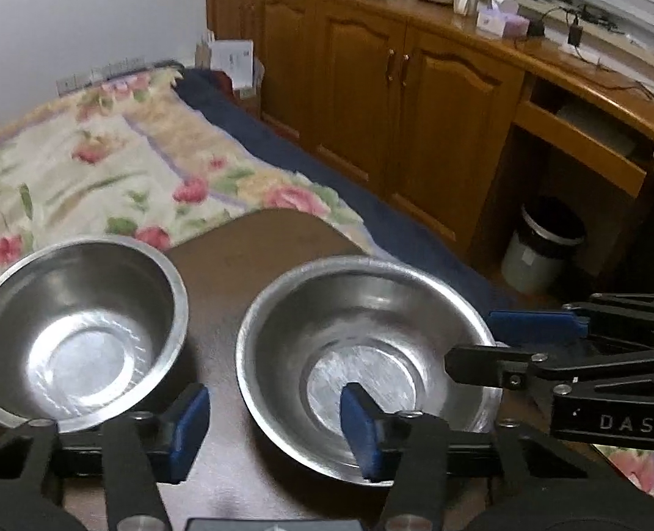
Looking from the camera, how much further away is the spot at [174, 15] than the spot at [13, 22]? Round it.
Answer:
about 0.5 meters
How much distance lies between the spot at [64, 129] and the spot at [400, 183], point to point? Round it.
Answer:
about 1.0 meters
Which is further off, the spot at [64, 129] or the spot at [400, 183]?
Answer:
the spot at [400, 183]
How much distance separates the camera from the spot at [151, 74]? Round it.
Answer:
about 1.1 meters
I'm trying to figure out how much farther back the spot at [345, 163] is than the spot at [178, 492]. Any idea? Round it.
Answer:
about 1.4 meters
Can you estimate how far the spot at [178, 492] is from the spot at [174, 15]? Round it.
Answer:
about 2.0 meters
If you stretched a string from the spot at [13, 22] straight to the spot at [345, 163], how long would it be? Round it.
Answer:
about 1.4 meters
